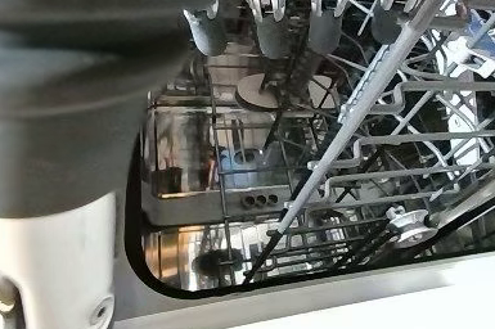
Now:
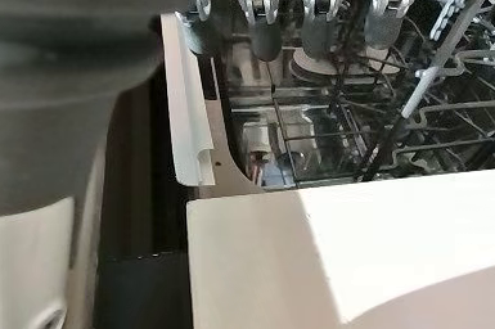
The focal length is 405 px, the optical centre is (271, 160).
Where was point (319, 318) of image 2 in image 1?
out of view
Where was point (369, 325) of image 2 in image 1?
out of view
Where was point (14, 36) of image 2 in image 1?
on the gripper
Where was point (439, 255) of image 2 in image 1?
out of view
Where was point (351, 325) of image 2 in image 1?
out of view
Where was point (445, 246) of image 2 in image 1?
out of view
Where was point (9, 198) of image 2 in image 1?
on the gripper
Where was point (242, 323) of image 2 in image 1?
out of view
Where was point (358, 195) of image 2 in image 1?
out of view
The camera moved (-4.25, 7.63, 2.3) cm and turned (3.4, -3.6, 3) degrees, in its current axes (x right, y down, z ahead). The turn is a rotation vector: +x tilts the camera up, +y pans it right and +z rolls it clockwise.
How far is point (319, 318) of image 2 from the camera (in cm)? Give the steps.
Same point in image 1: out of view, so can't triangulate
Depth by eye ≈ 11.9 cm
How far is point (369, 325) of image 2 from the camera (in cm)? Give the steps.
Same point in image 1: out of view, so can't triangulate
Depth by eye ≈ 12.0 cm
